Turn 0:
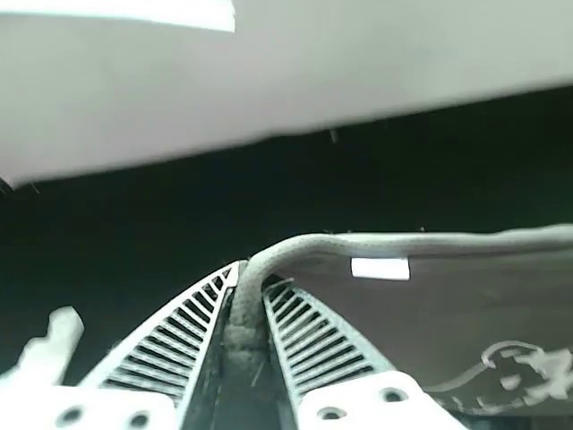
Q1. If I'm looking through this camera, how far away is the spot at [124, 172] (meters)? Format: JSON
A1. {"result_m": 0.415}

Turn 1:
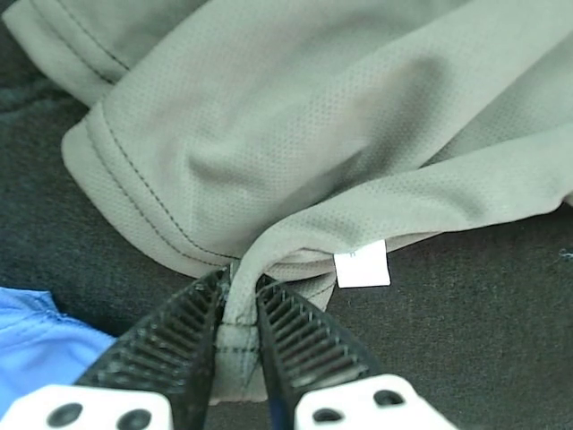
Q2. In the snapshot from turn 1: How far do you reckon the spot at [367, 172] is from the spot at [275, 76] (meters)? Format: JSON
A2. {"result_m": 0.050}

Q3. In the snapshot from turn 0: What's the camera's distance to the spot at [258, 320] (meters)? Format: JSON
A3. {"result_m": 0.113}

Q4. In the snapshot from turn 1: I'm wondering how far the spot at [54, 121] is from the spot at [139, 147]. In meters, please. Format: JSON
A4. {"result_m": 0.039}

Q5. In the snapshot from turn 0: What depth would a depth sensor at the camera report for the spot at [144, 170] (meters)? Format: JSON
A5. {"result_m": 0.416}

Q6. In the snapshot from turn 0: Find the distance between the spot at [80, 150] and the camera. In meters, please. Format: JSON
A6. {"result_m": 0.405}

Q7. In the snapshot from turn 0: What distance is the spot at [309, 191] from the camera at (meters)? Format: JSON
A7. {"result_m": 0.404}

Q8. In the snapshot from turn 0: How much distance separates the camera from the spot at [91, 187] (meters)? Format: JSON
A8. {"result_m": 0.415}

